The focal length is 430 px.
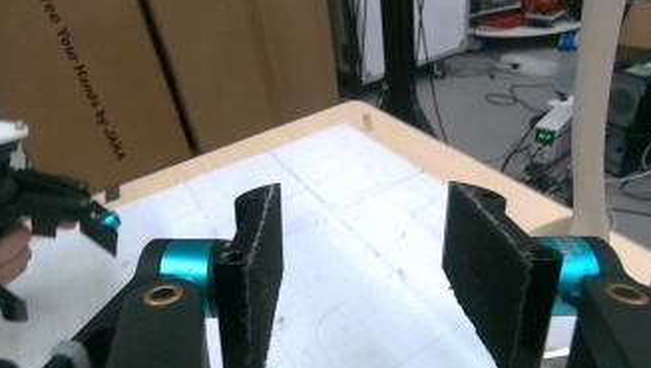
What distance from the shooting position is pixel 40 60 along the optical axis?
1629 mm

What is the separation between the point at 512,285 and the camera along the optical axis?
0.249ft

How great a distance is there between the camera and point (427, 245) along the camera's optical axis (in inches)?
16.87

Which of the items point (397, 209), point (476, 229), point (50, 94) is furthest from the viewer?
point (50, 94)

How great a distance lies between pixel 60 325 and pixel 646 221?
156.7 centimetres

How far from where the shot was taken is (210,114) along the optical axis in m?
1.95

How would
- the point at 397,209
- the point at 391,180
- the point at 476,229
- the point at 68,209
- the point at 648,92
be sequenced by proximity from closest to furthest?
the point at 476,229 → the point at 68,209 → the point at 397,209 → the point at 391,180 → the point at 648,92

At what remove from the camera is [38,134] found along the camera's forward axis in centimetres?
172.7

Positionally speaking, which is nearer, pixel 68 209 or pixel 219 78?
pixel 68 209

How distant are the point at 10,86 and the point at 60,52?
220mm

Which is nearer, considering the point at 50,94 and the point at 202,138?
the point at 50,94

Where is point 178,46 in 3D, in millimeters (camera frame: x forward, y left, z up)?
(1773, 598, 557)

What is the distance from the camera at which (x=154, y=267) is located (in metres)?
0.07

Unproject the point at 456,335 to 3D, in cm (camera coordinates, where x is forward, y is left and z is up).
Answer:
(33.9, -10.4, -12.0)

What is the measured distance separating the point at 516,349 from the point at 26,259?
0.41m

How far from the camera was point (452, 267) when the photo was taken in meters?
0.11

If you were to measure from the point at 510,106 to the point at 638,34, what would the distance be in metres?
0.83

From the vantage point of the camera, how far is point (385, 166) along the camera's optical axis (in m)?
0.56

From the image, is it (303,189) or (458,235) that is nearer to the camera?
(458,235)

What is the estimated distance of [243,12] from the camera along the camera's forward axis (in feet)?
6.02

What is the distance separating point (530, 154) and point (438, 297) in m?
1.58

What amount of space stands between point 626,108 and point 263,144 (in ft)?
4.29

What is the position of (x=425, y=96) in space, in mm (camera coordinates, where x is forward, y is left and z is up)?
(2367, -538, 472)
